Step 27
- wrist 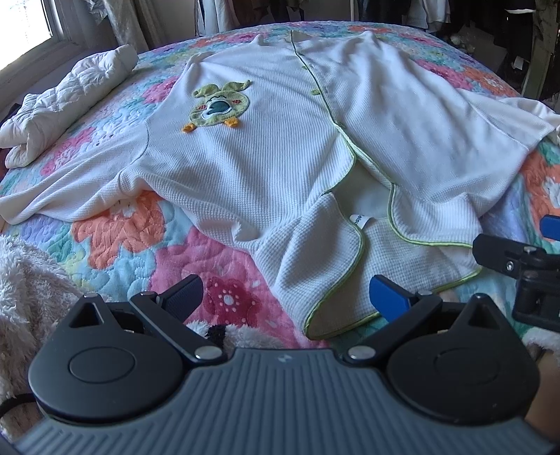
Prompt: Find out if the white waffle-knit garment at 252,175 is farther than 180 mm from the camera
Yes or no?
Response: yes

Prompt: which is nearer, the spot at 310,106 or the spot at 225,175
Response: the spot at 225,175

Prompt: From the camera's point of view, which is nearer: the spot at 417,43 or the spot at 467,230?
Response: the spot at 467,230

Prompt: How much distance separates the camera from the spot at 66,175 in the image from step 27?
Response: about 290 mm

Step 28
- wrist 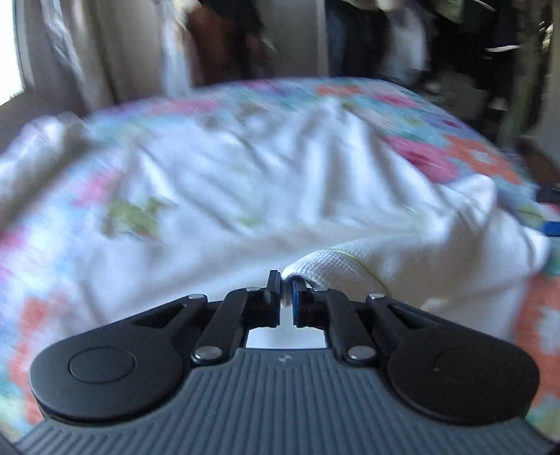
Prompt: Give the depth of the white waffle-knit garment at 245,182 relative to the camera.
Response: about 356 mm

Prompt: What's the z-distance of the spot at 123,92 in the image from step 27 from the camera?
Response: about 543 mm

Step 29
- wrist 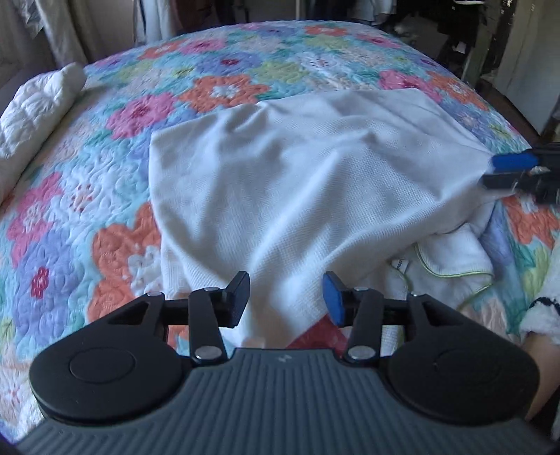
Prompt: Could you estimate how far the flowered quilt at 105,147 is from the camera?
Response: about 364 mm

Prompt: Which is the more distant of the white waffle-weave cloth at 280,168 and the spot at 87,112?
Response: the spot at 87,112

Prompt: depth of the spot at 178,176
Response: about 288 mm

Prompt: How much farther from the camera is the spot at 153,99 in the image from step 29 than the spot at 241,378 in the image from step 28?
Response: 402 mm

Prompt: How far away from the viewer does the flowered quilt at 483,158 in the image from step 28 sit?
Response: about 393 mm

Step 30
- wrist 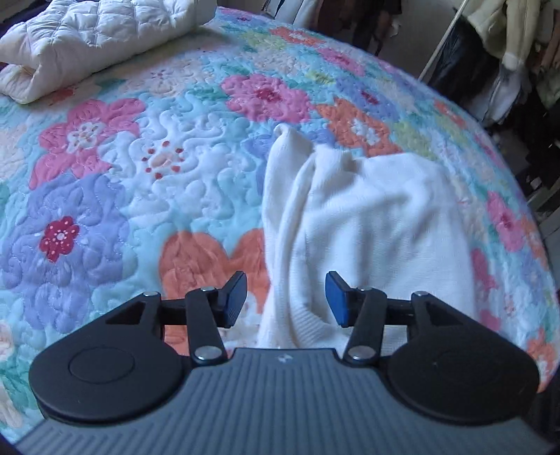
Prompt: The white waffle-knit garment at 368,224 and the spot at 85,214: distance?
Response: about 268 mm

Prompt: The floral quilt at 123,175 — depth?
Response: about 234 mm

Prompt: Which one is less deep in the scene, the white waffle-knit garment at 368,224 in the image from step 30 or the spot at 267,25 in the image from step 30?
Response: the white waffle-knit garment at 368,224 in the image from step 30

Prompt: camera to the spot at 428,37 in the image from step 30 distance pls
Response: about 922 mm

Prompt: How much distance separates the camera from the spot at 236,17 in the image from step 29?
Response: about 978 mm

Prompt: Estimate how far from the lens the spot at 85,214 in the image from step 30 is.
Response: about 200 mm

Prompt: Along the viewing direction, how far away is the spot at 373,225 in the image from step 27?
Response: about 213 mm

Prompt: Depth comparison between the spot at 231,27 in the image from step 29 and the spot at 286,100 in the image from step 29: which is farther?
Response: the spot at 231,27 in the image from step 29

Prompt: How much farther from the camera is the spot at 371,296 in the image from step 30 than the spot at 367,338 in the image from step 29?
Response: 31 mm

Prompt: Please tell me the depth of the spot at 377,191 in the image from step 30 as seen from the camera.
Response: about 250 mm

